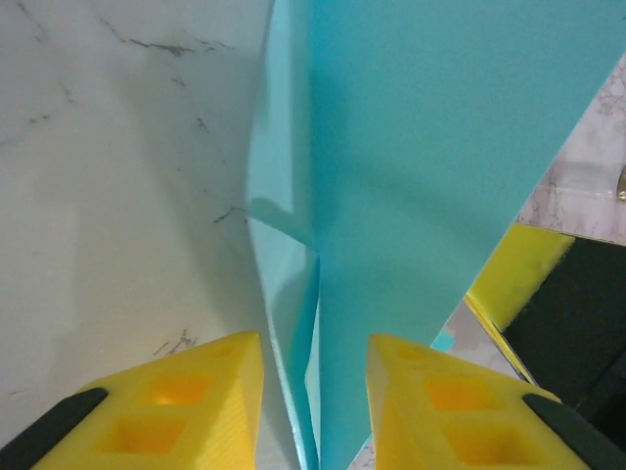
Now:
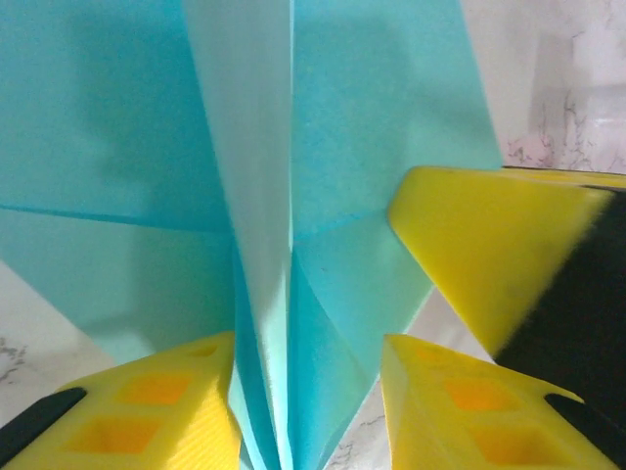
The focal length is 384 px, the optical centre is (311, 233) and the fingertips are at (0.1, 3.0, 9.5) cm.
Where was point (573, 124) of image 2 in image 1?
[553, 195]
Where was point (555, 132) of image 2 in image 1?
[541, 200]
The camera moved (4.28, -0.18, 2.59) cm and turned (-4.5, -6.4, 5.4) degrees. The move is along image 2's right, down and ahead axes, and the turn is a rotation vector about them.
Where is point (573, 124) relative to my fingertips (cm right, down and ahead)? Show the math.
In image 1: (553, 195)
Lens distortion: small
Corrected for the turn = (553, 195) rotated by (4.5, 6.4, -5.4) degrees = (615, 133)
Disparity in x = 615 - 573 = 42 px
Pixels from centre = 615 - 311 = 304 px
Depth = (focal length * move right - pixels from centre * move ahead) / disparity = (384 * 4.28 - 304 * 2.59) / 42 = (1643.52 - 787.36) / 42 = 856.16 / 42 = 20.4 cm
Right of the camera ≈ 14.1 cm
Down from the camera ≈ -5.8 cm
Offset = (right, down, depth) - fingertips = (14.1, -5.8, 20.4) - (0.1, 3.0, 9.5) = (14.0, -8.8, 10.9) cm
Is that point where the fingertips would close? no
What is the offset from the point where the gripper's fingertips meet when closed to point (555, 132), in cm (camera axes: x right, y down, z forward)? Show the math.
In image 1: (541, 200)
Lens distortion: small
Corrected for the turn = (541, 200) rotated by (4.5, 6.4, -5.4) degrees = (601, 140)
Disparity in x = 601 - 555 = 46 px
Pixels from centre = 601 - 311 = 290 px
Depth = (focal length * move right - pixels from centre * move ahead) / disparity = (384 * 4.28 - 290 * 2.59) / 46 = (1643.52 - 751.1) / 46 = 892.42 / 46 = 19.4 cm
Right of the camera = (x - centre x) * depth / focal length = (555 - 311) * 19.4 / 384 = 12.3 cm
Down from the camera = (y - centre y) * depth / focal length = (132 - 233) * 19.4 / 384 = -5.1 cm
Offset = (right, down, depth) - fingertips = (12.3, -5.1, 19.4) - (0.1, 3.0, 9.5) = (12.2, -8.1, 9.9) cm
Is that point where the fingertips would close? no
